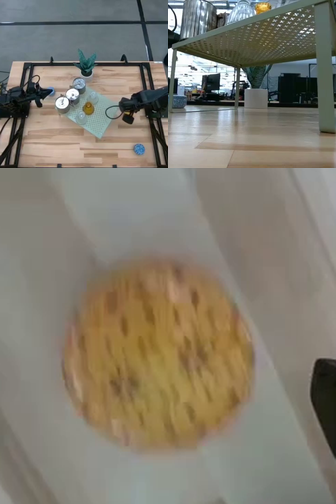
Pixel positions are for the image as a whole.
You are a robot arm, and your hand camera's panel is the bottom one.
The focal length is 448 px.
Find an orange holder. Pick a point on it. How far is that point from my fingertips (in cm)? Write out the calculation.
Where the fingertips would meet: at (151, 375), depth ~ 10.9 cm
Orange holder: at (159, 353), depth ~ 14.1 cm
Ahead = object depth - fingertip depth = 14.1 - 10.9 = 3.2 cm
Right of the fingertips ~ 0.5 cm
Down from the fingertips ~ -0.2 cm
Distance = sqrt(ahead**2 + right**2 + down**2) = sqrt(3.2**2 + 0.5**2 + (-0.2)**2) = 3.2 cm
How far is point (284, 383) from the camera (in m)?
0.187
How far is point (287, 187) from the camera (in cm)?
16.6
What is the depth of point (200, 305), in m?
0.139
